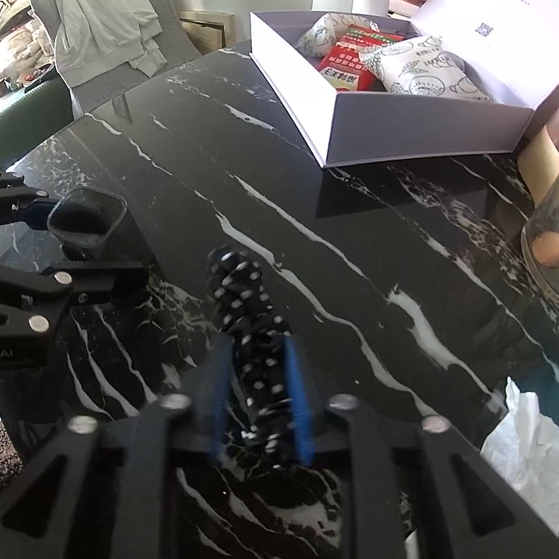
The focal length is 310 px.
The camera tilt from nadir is 27°.
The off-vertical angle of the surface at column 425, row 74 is 61°.
